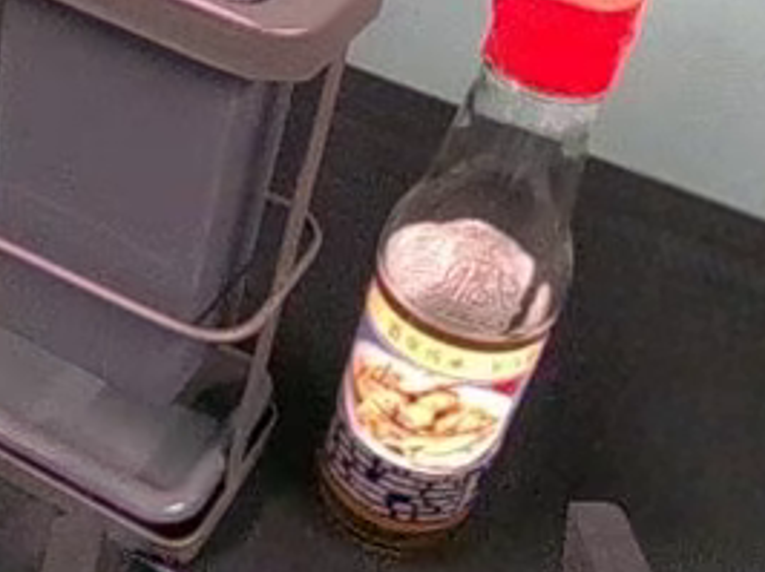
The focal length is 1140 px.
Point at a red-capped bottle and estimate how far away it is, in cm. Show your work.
Pixel: (475, 254)
Edge pixels: (389, 220), (569, 270)
Size in the image = √((569 - 389)² + (270 - 220)²) = 187 px
Physical size ≈ 4.4 cm
Distance = focal length × physical size / size in the image = 1140 × 4.4 / 187 = 26.8 cm
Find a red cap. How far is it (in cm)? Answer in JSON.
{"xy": [570, 4], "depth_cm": 22.9}
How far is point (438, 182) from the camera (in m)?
0.270
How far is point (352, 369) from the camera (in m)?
0.299
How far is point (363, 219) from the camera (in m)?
0.445
